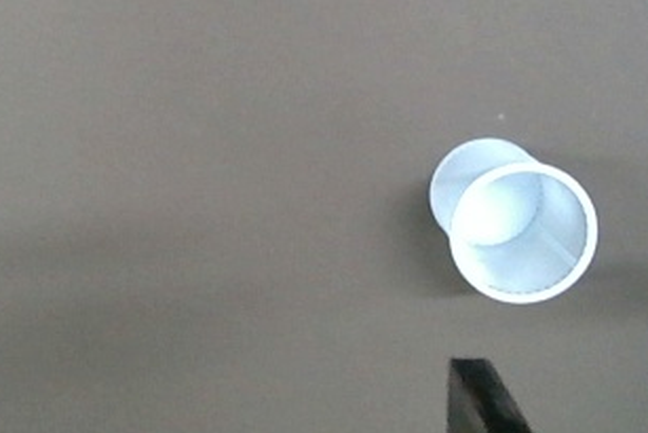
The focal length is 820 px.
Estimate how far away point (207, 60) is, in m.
0.589
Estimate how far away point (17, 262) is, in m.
0.623
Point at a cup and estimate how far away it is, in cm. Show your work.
Position in the image: (520, 222)
Edges: (432, 180), (586, 268)
Apparent span = √((586 − 432)² + (268 − 180)²) = 177 px
Actual span ≈ 12.3 cm
Depth = focal length × actual span ÷ apparent span = 820 × 12.3 ÷ 177 = 57.0 cm
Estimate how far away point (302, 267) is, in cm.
61.3
